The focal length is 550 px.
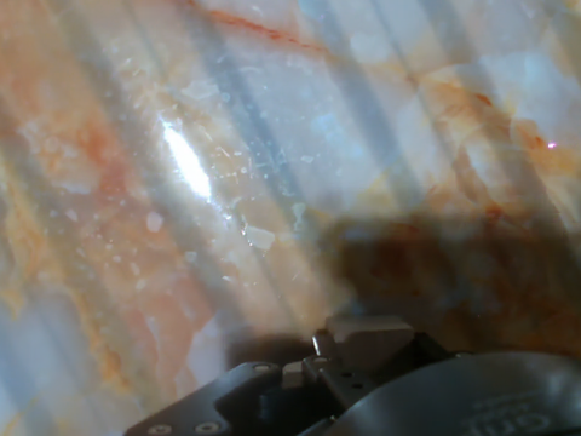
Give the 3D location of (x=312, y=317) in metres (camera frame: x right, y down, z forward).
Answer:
(0.009, 0.042, 0.229)

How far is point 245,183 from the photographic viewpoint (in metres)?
0.226

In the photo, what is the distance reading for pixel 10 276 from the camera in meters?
0.223

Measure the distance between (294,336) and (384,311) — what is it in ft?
0.128

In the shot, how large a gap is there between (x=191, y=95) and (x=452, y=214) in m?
0.119

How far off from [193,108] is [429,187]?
10.3cm

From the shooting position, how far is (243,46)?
8.82 inches

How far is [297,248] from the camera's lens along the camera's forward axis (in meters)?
0.228

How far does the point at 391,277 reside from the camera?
0.756 ft

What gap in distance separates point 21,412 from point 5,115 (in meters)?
0.122

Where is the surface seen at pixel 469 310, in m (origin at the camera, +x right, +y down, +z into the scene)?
(0.075, 0.039, 0.232)

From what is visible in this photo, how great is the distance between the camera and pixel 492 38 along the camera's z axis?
0.229m

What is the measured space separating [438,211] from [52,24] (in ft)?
0.574

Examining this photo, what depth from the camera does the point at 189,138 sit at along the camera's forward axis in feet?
0.736

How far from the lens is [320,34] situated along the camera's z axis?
22.5cm

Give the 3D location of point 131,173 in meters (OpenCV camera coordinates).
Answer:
(-0.065, -0.018, 0.224)

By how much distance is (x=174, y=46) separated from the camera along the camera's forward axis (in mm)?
223

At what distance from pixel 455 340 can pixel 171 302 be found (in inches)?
4.75
